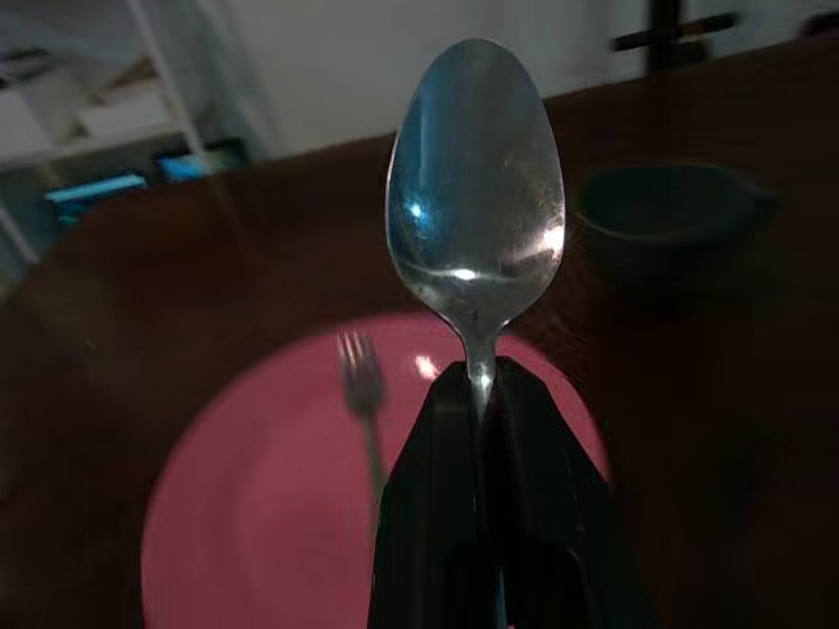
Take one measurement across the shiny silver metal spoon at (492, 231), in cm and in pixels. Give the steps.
Real size ≈ 4.2 cm
Opposite edges: (386, 231), (564, 231)
Size in pixels = 564 − 386 = 178 px
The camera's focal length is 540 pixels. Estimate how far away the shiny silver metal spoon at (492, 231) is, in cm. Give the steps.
Depth = focal length × real size / size in pixels = 540 × 4.2 / 178 = 12.7 cm
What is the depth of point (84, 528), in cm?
26.9
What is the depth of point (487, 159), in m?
0.124
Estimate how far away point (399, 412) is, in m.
0.261
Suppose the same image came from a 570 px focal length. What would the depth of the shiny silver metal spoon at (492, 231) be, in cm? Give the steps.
Depth = focal length × real size / size in pixels = 570 × 4.2 / 178 = 13.4 cm
